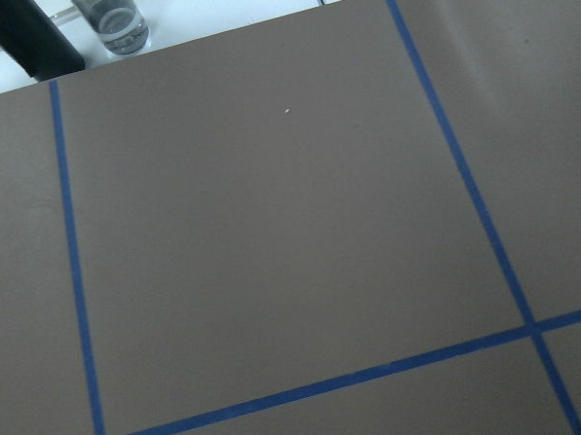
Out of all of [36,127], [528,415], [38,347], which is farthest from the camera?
[36,127]

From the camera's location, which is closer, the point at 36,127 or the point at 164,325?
the point at 164,325

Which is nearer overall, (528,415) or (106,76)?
(528,415)

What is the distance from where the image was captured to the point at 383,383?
0.389m

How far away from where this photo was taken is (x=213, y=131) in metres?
0.476

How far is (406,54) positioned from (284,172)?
18.9 centimetres

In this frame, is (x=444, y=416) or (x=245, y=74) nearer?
(x=444, y=416)

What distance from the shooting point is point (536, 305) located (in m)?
0.402

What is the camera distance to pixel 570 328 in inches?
15.53

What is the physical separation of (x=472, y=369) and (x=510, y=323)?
54mm

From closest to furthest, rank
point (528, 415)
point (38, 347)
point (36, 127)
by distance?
1. point (528, 415)
2. point (38, 347)
3. point (36, 127)

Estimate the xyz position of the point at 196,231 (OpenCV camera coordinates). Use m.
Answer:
(-0.092, 0.013, 0.443)

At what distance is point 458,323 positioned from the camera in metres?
0.400

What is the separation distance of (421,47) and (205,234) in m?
0.308

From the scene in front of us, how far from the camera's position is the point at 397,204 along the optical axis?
17.26 inches

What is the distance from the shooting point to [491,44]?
0.491 metres

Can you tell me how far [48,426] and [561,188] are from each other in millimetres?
519

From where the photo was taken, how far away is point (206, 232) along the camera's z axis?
0.442 metres

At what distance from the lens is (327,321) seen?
408 millimetres

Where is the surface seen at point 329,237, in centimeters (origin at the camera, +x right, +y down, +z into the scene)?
(3.8, 2.0, 43.3)

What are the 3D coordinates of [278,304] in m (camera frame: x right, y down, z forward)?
(-0.011, 0.079, 0.416)

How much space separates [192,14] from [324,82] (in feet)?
0.744

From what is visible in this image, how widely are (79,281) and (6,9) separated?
0.300 meters
